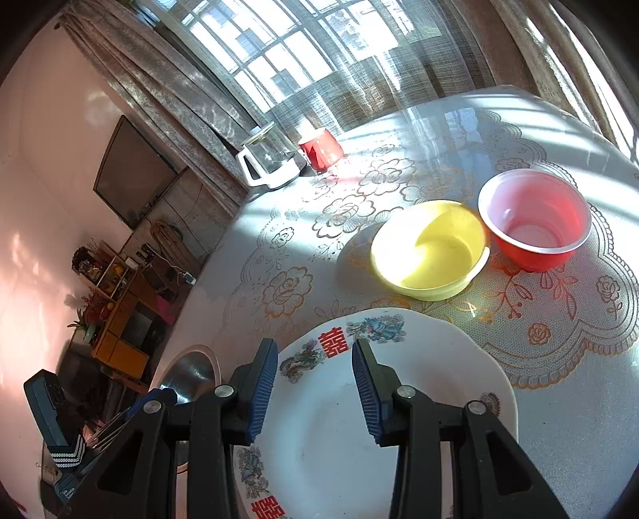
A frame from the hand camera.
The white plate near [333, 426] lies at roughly seventeen centimetres from the camera.
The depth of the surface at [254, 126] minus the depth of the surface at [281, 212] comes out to forty centimetres.
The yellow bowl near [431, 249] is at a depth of twenty-four centimetres.
